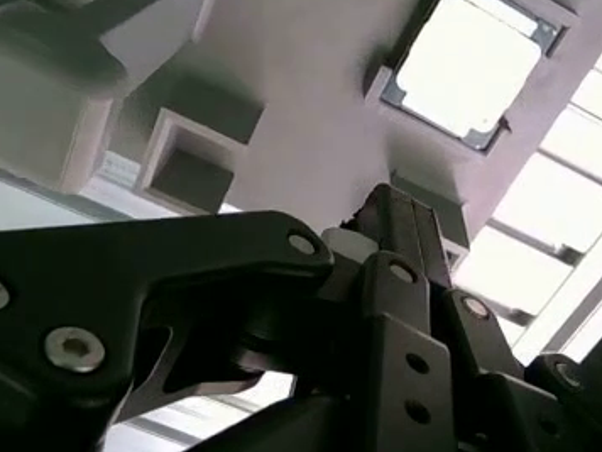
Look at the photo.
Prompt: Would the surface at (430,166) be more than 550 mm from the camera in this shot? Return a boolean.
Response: false

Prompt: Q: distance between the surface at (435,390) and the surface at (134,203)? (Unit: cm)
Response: ~24.5 cm

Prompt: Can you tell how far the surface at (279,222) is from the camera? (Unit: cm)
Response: It's about 12.1 cm away.

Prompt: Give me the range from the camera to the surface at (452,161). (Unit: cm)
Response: 28.2 cm or so.

